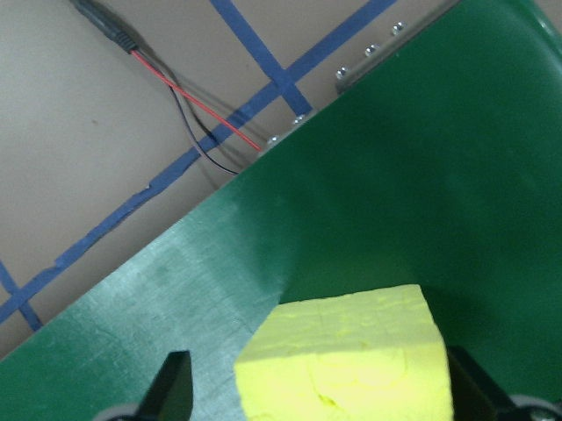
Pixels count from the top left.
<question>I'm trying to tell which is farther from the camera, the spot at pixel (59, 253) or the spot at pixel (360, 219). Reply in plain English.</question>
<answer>Of the spot at pixel (59, 253) and the spot at pixel (360, 219), the one farther from the camera is the spot at pixel (59, 253).</answer>
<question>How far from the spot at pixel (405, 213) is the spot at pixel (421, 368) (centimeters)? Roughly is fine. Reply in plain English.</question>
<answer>The 3D distance between the spot at pixel (421, 368) and the spot at pixel (405, 213) comes to 7 centimeters.</answer>
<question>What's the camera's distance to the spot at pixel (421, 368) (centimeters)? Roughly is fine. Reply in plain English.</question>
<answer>In camera coordinates, the spot at pixel (421, 368) has a depth of 12 centimeters.</answer>
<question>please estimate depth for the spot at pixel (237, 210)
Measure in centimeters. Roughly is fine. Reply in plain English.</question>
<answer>The camera is separated from the spot at pixel (237, 210) by 18 centimeters.</answer>
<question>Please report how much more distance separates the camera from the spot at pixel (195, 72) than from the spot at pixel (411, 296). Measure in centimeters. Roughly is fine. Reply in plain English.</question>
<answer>From the camera, the spot at pixel (195, 72) is more distant than the spot at pixel (411, 296) by 10 centimeters.</answer>
